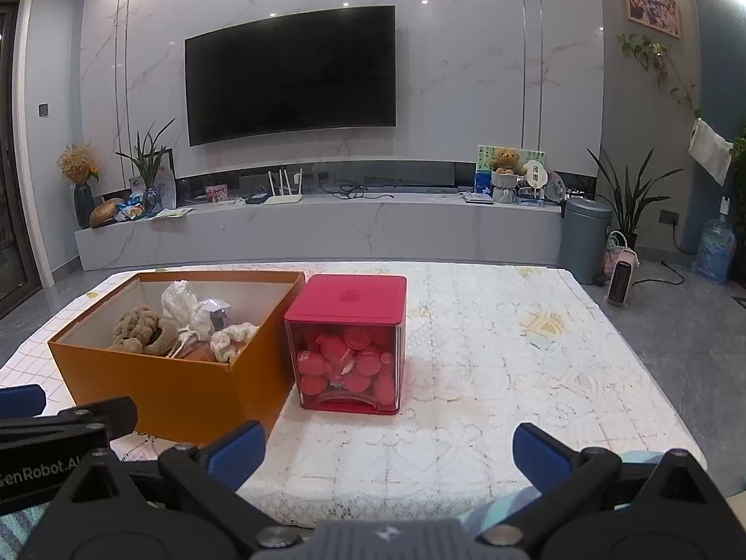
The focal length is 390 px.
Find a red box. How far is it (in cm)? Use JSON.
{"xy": [346, 322], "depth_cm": 35.9}
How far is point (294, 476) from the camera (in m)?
0.336
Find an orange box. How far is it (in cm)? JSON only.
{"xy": [186, 400], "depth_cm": 32.1}
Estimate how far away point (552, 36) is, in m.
1.461
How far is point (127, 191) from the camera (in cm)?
198.6
